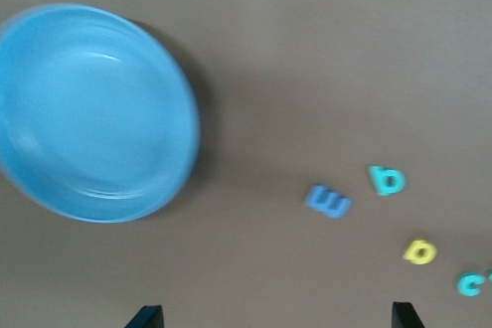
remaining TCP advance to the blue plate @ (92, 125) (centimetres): 21
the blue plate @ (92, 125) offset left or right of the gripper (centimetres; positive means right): -19
